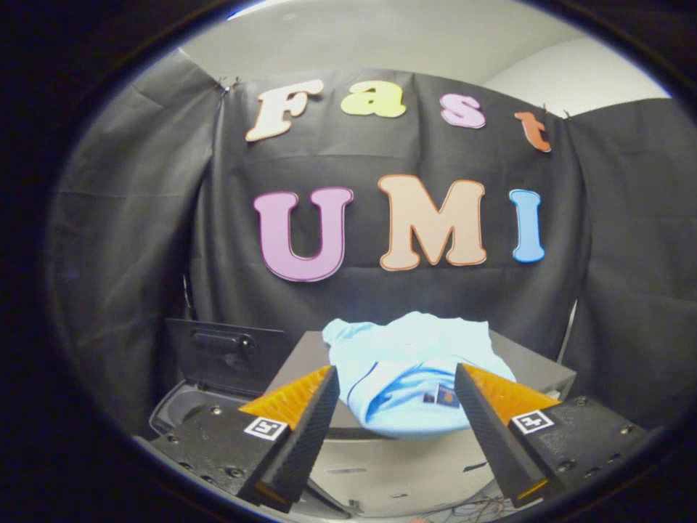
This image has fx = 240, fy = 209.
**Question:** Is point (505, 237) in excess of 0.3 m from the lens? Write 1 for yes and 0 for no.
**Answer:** 1

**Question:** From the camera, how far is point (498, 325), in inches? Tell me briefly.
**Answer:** The range from the camera to point (498, 325) is 27.1 in.

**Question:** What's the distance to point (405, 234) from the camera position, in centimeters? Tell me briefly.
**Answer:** Along the camera's viewing axis, point (405, 234) is 69.4 cm out.

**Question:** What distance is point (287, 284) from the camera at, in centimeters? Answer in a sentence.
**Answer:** From the viewpoint of this photo, point (287, 284) is 75.5 cm away.

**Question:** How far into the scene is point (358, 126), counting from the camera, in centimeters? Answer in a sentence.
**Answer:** From the viewpoint of this photo, point (358, 126) is 71.4 cm away.

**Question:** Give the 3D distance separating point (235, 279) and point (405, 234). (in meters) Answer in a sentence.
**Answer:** The segment joining point (235, 279) and point (405, 234) has a length of 0.588 m.

